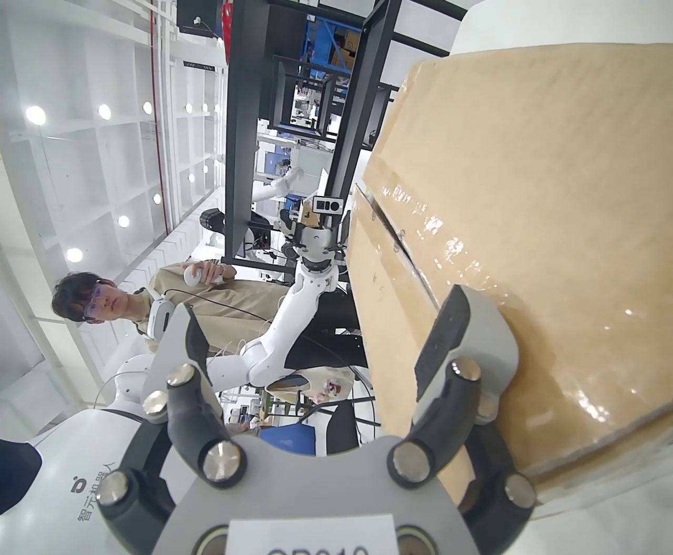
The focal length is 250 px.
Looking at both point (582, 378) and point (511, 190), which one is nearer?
point (582, 378)

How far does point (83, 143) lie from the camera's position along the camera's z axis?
132.57 inches

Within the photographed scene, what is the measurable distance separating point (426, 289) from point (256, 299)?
97.4 cm

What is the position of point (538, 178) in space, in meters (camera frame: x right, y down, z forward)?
(0.077, -0.037, 0.088)

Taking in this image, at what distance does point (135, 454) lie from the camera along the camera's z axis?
66 mm

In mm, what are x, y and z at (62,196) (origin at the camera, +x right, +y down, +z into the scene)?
(-3614, -1140, 3231)

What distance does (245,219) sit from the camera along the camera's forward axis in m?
0.938

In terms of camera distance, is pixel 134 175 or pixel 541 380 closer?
pixel 541 380

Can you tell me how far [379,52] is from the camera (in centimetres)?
58.7

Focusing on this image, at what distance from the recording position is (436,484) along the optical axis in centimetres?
5.4

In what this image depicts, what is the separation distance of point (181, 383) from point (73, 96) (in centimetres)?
514.1

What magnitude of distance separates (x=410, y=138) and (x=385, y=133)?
0.239 feet

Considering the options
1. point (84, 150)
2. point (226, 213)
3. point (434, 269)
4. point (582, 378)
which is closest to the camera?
point (582, 378)

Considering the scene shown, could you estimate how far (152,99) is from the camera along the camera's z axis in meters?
4.359

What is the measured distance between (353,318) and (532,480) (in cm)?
97.0

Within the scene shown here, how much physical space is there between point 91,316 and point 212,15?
3576 millimetres

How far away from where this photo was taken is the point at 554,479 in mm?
68

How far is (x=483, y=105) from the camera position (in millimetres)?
121

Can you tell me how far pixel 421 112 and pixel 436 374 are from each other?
0.620ft

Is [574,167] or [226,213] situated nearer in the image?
[574,167]

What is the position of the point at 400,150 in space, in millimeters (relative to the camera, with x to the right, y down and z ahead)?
(59, -105, 203)

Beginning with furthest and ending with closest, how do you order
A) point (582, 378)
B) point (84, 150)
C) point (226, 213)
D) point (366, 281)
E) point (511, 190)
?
point (84, 150) > point (226, 213) > point (366, 281) > point (511, 190) > point (582, 378)

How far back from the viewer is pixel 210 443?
62 mm
